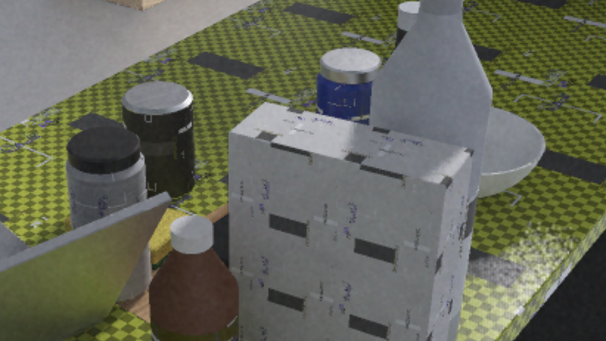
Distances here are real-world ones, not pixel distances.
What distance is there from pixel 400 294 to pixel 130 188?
25.9cm

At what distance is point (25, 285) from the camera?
0.700 meters

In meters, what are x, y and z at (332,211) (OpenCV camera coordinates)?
(0.021, 0.030, 0.732)

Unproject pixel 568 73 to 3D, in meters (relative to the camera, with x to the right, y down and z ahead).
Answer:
(0.342, -0.125, 1.379)

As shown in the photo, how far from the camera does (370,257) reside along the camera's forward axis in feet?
2.410

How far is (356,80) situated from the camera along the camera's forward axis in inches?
39.82

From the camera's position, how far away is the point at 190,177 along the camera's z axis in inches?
42.37

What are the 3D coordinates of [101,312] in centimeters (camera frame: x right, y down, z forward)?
(-17.5, 12.3, 86.5)

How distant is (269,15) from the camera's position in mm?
1544

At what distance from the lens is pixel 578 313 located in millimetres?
1874

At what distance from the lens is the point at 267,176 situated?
2.438 feet

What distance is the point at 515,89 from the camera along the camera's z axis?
1.333m

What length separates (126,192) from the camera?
0.856 metres
